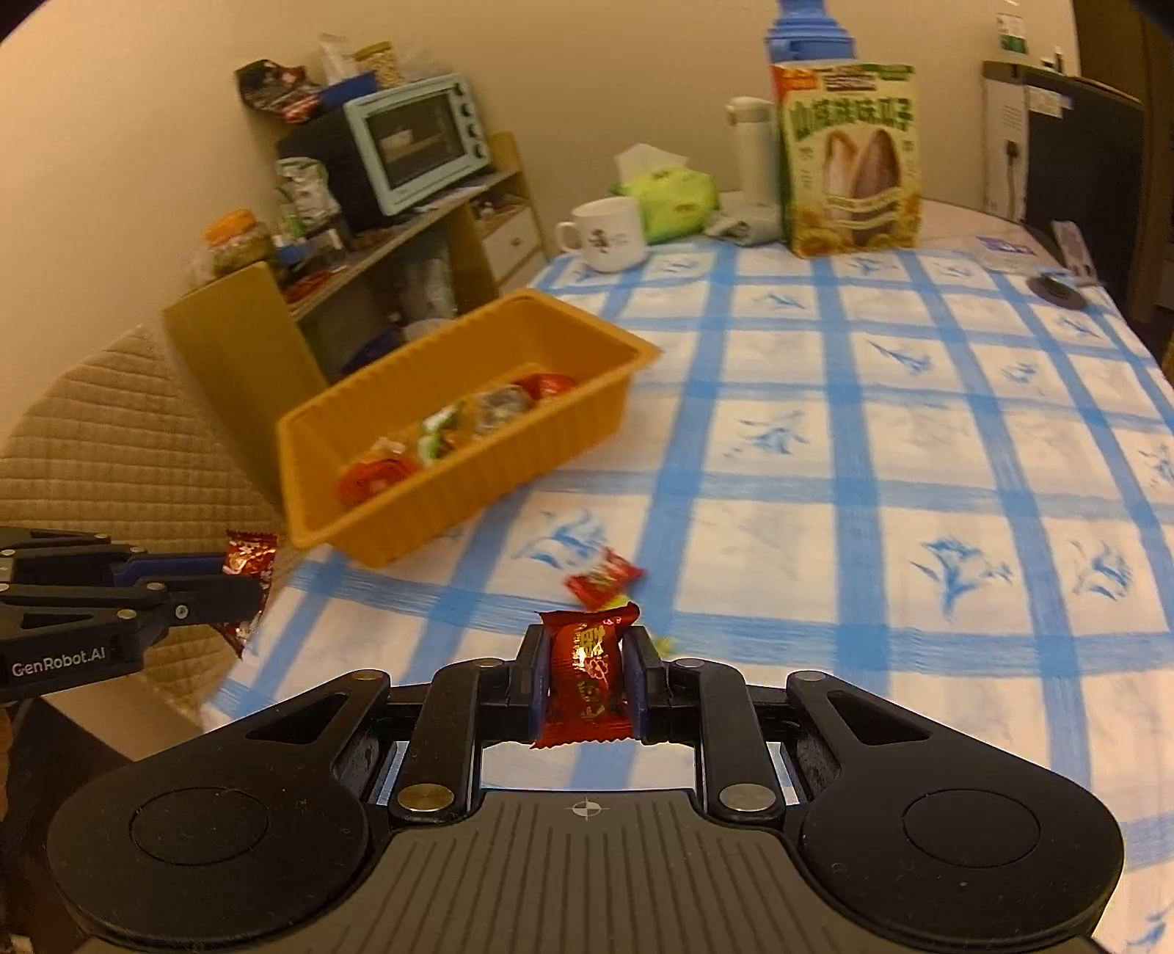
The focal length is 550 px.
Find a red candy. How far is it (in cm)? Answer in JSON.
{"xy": [596, 588], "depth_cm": 30.2}
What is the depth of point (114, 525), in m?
0.640
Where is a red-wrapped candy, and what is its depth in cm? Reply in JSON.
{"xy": [585, 707], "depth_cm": 12.8}
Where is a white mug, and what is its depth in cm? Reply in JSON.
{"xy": [609, 227], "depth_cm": 60.4}
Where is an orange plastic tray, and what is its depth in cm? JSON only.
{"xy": [523, 332], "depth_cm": 50.7}
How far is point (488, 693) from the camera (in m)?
0.090
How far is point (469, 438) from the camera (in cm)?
44.7
